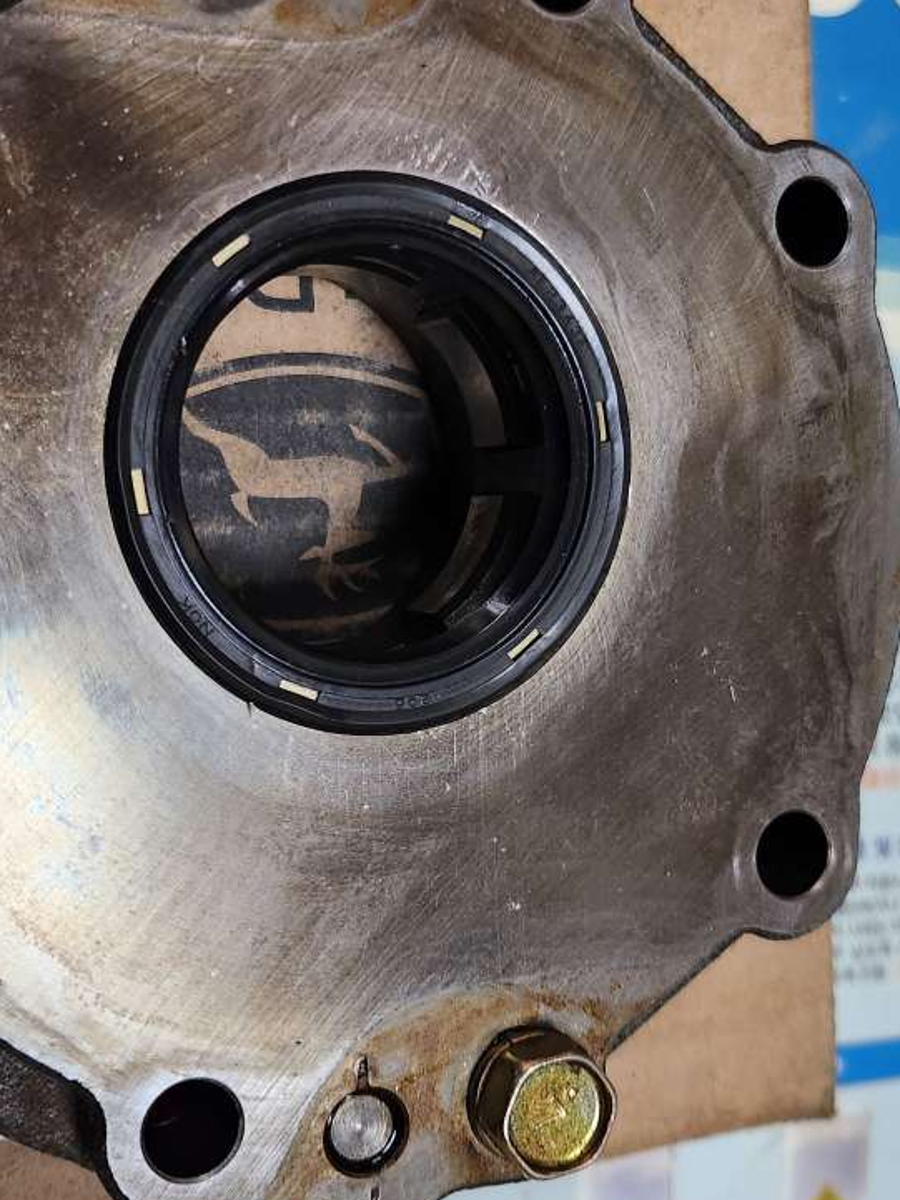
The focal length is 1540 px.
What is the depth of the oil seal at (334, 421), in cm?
18.3
